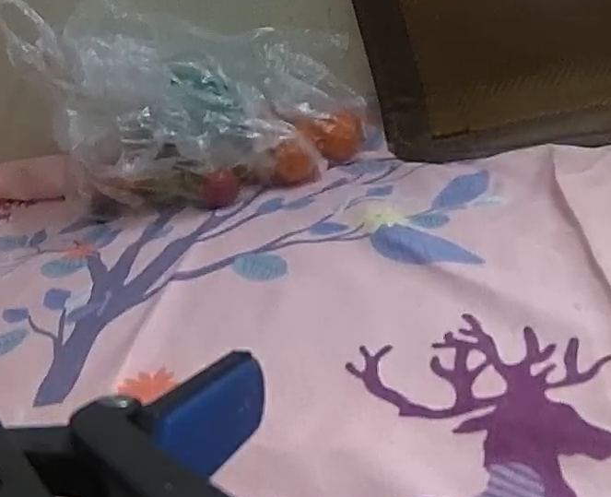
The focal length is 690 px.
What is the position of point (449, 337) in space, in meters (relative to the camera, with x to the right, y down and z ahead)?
(0.062, 0.039, 0.294)

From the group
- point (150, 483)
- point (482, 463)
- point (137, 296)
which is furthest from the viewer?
point (137, 296)

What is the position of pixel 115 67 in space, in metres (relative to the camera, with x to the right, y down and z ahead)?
(-0.151, -0.133, 0.502)

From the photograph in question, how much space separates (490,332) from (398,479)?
88mm

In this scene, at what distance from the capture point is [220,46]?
51.8 cm

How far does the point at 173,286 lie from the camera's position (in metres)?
0.40

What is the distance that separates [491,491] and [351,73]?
387mm

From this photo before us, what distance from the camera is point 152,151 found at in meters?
0.48

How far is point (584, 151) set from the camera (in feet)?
1.33

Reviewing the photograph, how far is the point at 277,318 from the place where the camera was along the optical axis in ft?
1.12

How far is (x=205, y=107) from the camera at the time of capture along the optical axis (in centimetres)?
49.3

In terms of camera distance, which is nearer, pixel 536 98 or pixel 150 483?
pixel 150 483

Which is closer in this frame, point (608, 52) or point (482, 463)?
point (482, 463)

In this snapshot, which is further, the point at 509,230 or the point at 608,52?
the point at 608,52

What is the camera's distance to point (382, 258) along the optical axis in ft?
1.21

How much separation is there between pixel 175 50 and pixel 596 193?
0.35 m

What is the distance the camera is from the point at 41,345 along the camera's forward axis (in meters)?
0.38

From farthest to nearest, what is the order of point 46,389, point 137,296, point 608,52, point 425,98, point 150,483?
point 425,98 → point 608,52 → point 137,296 → point 46,389 → point 150,483

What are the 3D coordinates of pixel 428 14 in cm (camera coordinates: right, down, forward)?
(8.8, -17.7, 49.2)

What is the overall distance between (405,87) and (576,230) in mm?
233

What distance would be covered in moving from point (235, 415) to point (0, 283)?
0.40 metres

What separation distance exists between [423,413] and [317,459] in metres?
0.04

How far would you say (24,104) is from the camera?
2.023 feet
